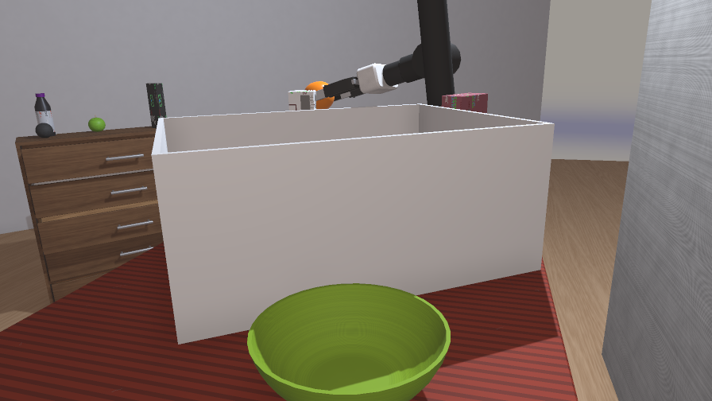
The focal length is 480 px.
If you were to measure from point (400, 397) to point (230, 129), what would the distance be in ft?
1.60

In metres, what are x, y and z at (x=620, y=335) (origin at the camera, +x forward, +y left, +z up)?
(1.374, -0.764, -0.390)

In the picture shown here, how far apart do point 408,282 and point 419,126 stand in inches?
13.95

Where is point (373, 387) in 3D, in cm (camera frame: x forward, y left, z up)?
(35.5, -1.3, -13.9)

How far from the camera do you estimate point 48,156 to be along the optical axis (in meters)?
1.68

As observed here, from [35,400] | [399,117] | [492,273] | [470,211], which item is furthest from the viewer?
[399,117]

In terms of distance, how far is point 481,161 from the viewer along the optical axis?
1.600ft

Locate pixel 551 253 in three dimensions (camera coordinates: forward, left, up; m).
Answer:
(2.388, -0.980, -0.266)

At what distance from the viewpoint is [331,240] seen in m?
0.45

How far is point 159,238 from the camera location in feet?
6.66

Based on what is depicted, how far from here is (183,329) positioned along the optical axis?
16.51 inches

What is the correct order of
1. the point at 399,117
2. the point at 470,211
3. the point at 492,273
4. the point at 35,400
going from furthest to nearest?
1. the point at 399,117
2. the point at 492,273
3. the point at 470,211
4. the point at 35,400

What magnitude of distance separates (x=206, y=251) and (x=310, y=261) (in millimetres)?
95

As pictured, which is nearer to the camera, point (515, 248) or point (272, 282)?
point (272, 282)

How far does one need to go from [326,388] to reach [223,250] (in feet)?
0.48

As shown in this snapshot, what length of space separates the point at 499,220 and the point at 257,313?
271 mm

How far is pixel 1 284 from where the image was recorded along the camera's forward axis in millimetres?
2168

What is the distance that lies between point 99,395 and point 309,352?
16.0cm

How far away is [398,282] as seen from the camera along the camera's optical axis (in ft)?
1.60

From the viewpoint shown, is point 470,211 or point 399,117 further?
point 399,117

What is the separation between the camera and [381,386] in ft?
1.17

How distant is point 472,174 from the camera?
0.49 meters

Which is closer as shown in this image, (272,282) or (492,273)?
(272,282)
